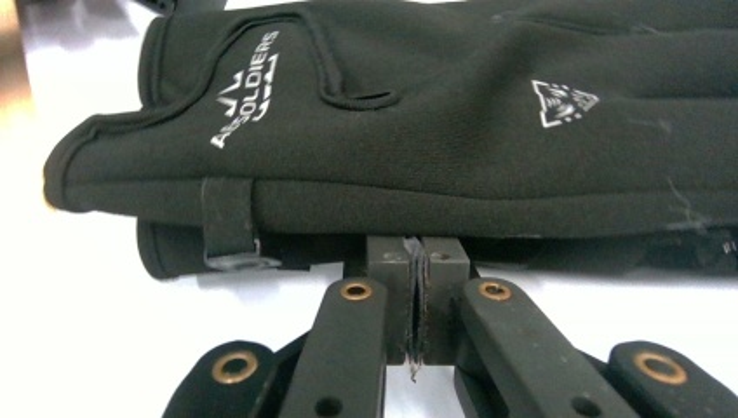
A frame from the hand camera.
the spot at pixel <291, 183> depth estimate: 8.8 centimeters
the spot at pixel <60, 96> depth from viewpoint: 17.6 centimeters
camera range to the spot at pixel <138, 178>: 9.4 centimeters
measured depth of the spot at pixel <498, 201>: 8.5 centimeters
camera-to-spot at pixel <397, 279> distance: 7.7 centimeters
depth of the spot at pixel <314, 225>: 8.8 centimeters
the spot at pixel <218, 171> camera distance: 9.0 centimeters
distance the spot at pixel <218, 171> to the spot at pixel <498, 201>: 6.6 centimeters
